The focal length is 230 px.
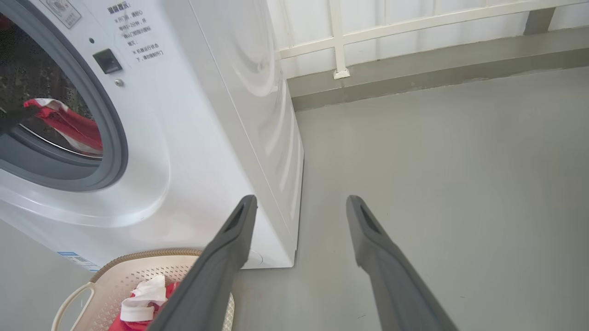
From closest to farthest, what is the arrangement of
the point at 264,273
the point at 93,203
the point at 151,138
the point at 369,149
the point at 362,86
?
the point at 151,138
the point at 93,203
the point at 264,273
the point at 369,149
the point at 362,86

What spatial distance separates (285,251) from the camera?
1.469 feet

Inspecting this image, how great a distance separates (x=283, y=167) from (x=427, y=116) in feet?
2.08

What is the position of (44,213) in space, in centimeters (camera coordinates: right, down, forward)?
(-48.3, 6.1, 41.9)

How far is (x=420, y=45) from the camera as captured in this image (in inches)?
41.85

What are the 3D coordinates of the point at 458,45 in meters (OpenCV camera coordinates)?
(0.781, -0.648, 1.034)

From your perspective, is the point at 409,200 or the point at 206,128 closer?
the point at 206,128

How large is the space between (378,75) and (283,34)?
47.0 centimetres

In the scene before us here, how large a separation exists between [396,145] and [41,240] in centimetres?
99.1

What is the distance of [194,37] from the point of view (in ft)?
0.73

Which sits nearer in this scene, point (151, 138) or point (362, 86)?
point (151, 138)

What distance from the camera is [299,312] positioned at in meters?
0.44

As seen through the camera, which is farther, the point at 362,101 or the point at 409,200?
the point at 362,101

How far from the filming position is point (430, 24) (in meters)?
0.92

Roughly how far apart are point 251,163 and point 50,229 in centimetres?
48.7

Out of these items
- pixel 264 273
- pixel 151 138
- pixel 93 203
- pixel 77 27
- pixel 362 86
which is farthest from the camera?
pixel 362 86

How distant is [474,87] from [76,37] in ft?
3.87

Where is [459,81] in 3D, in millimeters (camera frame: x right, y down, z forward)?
(690, -420, 917)

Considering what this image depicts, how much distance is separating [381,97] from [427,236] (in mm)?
706

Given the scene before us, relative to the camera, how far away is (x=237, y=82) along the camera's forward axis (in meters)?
0.31

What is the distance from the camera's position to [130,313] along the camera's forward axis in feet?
1.34

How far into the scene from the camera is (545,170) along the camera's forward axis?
531 mm

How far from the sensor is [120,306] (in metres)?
0.47
